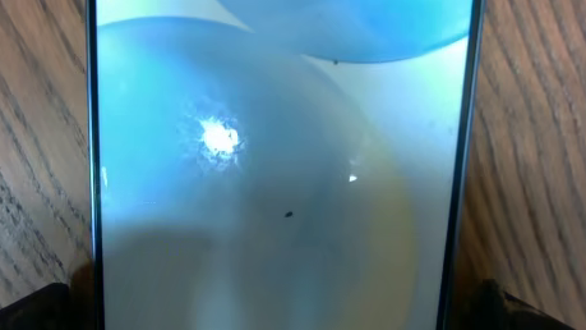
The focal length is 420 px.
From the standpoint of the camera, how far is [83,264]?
3.85 inches

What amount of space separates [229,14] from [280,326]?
0.221ft

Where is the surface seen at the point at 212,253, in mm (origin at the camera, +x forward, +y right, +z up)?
(90, -18, -19)

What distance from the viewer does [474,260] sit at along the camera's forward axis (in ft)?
0.327

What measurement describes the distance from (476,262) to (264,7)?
0.248 ft

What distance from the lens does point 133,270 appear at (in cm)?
9.0

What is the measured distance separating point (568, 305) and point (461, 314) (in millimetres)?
26

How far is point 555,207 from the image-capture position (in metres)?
0.099

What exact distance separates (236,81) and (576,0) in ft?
0.251

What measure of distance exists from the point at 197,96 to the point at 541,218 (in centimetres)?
8.4

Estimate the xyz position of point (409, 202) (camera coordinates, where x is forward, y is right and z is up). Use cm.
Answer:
(8.8, 2.4, -0.8)

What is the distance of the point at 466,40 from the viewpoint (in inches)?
3.25

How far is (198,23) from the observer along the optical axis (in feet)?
0.268

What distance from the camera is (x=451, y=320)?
4.00 inches

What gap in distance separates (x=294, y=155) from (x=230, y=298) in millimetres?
35

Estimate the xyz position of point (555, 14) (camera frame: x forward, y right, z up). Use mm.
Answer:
(92, 58, 33)

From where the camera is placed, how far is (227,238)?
89mm

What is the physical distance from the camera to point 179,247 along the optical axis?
3.52 inches
